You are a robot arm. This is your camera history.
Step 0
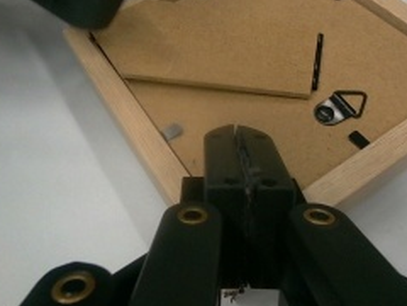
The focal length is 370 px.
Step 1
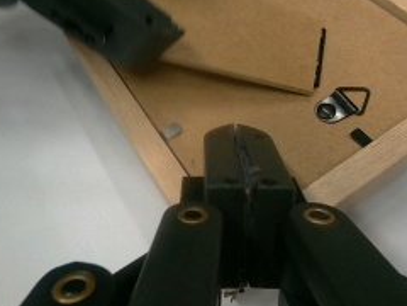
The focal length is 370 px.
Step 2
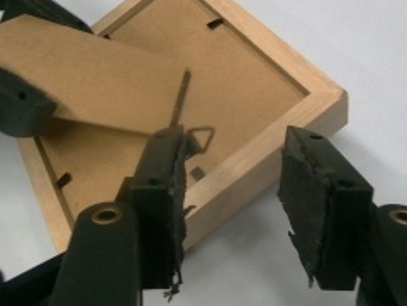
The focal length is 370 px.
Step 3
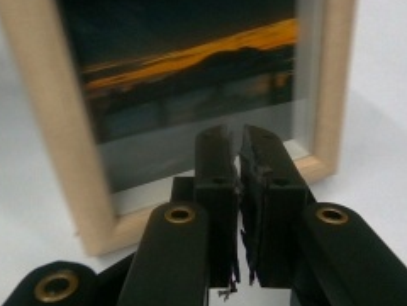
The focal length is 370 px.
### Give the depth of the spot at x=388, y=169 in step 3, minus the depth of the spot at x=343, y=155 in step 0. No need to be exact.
3 in

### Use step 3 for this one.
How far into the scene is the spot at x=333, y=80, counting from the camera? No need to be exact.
6 in

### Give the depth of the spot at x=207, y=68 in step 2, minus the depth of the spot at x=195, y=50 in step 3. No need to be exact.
1 in

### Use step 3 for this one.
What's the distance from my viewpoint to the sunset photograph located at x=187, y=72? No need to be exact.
5 in

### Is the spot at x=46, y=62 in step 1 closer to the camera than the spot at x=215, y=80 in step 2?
no

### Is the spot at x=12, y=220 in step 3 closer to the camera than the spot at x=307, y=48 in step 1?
no

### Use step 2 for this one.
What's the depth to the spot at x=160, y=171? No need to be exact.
3 in

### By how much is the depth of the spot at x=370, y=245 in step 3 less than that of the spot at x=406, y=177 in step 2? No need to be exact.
4 in

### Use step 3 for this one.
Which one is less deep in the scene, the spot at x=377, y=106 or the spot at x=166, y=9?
the spot at x=166, y=9

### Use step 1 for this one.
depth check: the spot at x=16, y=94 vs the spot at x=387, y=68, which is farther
the spot at x=16, y=94

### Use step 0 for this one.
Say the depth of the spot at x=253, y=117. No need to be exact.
5 in

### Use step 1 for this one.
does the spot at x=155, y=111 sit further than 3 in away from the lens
yes

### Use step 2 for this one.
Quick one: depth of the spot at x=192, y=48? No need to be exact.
7 in

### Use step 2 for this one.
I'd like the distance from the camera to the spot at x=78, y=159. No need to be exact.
6 in

